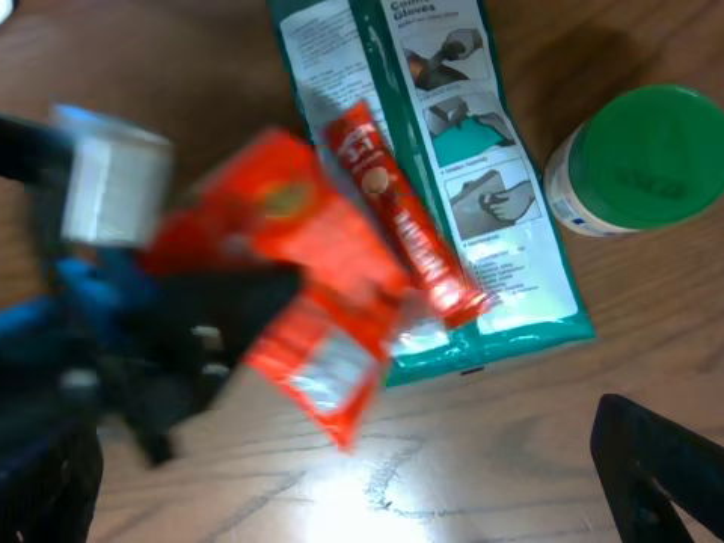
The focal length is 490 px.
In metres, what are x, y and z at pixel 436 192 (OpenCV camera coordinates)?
(0.046, -0.050, 0.309)

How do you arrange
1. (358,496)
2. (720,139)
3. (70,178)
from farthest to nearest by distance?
(358,496) > (720,139) > (70,178)

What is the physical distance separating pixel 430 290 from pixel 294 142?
12.1cm

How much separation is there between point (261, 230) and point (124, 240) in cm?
7.6

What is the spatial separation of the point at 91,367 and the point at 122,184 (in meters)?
0.067

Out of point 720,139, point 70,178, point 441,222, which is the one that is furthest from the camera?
point 441,222

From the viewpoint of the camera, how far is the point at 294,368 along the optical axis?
0.268m

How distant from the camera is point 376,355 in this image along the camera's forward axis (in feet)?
0.921

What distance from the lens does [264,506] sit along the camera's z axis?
34.1cm

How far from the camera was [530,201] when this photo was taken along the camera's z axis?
30.2cm

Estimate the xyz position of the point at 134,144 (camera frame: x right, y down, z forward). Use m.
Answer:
(-0.078, -0.044, 0.163)

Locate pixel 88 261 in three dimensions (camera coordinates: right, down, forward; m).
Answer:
(-0.102, -0.004, 0.175)

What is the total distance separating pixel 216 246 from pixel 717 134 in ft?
0.780

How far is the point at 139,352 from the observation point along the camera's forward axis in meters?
0.169

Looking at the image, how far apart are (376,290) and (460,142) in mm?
109

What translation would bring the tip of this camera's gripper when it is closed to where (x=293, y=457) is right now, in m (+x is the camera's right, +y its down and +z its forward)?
(-0.042, 0.096, 0.244)

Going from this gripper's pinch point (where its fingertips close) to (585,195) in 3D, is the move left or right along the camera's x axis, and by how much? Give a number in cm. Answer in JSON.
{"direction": "right", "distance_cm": 11.6}

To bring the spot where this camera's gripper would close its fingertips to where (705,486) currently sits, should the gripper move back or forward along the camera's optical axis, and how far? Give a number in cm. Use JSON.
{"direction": "back", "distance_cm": 2.4}

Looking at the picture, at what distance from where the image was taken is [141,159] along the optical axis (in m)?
0.165

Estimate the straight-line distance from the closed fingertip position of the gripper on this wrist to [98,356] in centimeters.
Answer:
11.4

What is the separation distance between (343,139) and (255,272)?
135 millimetres

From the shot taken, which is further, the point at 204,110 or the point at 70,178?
the point at 204,110

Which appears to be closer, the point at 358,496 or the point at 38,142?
the point at 38,142

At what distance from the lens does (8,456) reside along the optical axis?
160 mm

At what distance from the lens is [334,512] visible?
0.336 m

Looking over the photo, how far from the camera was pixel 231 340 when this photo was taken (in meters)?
0.207

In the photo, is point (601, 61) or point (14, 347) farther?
point (601, 61)
